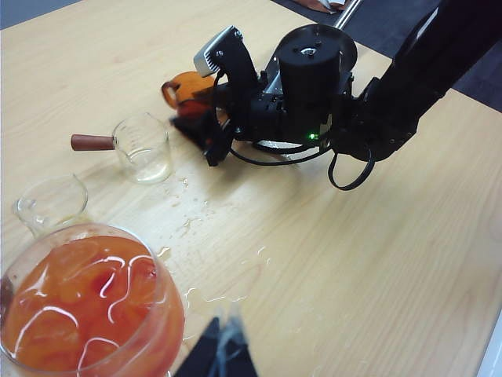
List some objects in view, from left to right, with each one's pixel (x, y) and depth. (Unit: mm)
clear glass cup: [51, 204], 399 mm
amber glass mug: [91, 299], 164 mm
clear glass cup: [141, 140], 468 mm
clear glass cup: [153, 347], 159 mm
amber glass mug: [188, 93], 444 mm

